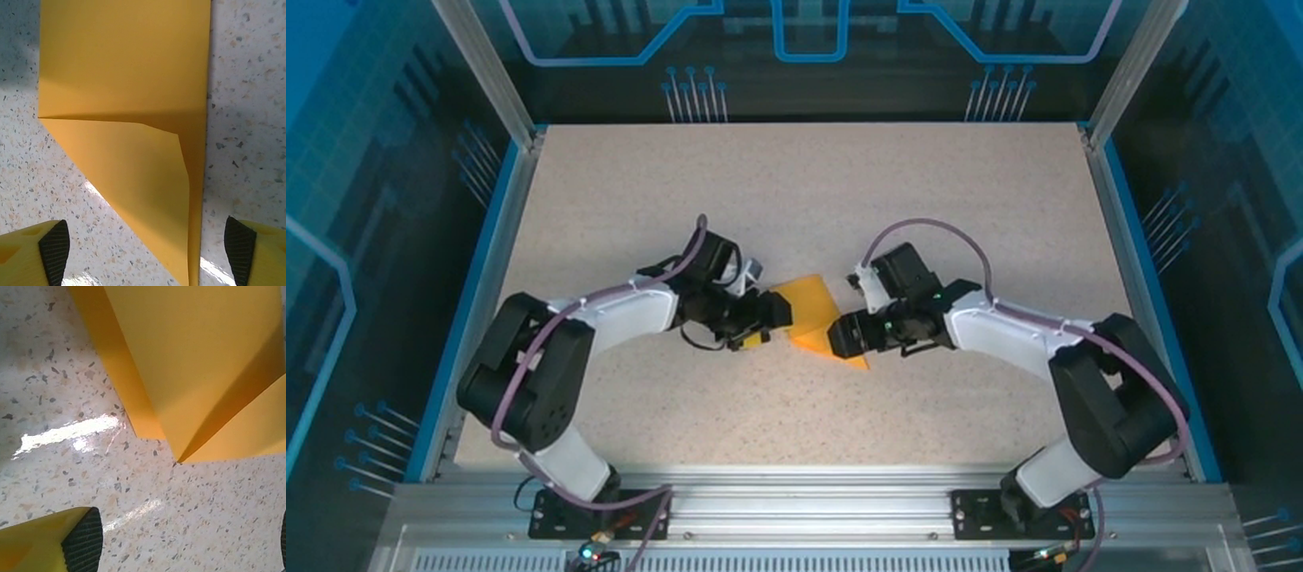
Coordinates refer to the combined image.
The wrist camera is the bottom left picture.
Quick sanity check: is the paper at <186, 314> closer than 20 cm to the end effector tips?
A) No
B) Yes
B
